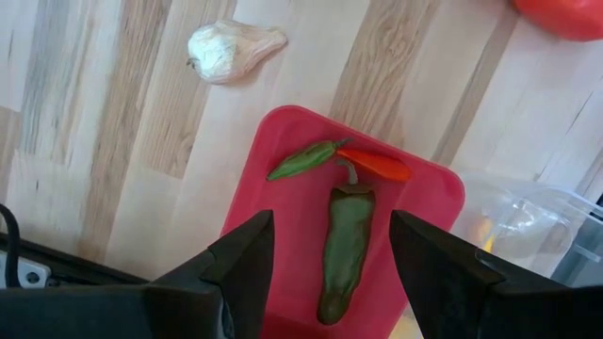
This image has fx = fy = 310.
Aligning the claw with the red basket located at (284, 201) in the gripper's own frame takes 2.7 centimetres to the left and 5.0 centimetres down.
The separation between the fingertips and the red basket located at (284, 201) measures 13.8 centimetres.
